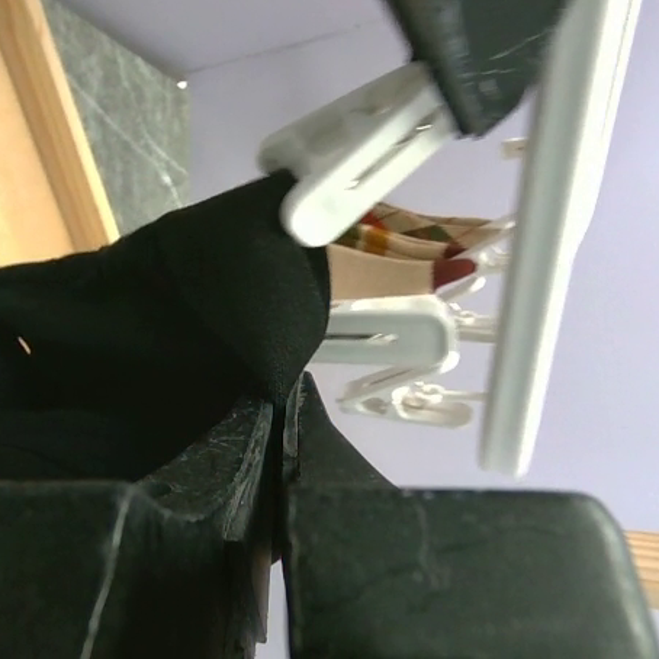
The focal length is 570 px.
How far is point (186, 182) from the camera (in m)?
0.746
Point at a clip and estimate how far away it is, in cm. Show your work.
Location: (357, 148)
Edge pixels: (331, 103), (382, 197)
Size in pixels = sqrt((382 - 331)^2 + (197 - 103)^2) = 107 px
Real size: about 2.3 cm
Depth = focal length * real size / size in pixels = 570 * 2.3 / 107 = 12.3 cm
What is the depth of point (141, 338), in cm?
14.7
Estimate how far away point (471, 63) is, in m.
0.100
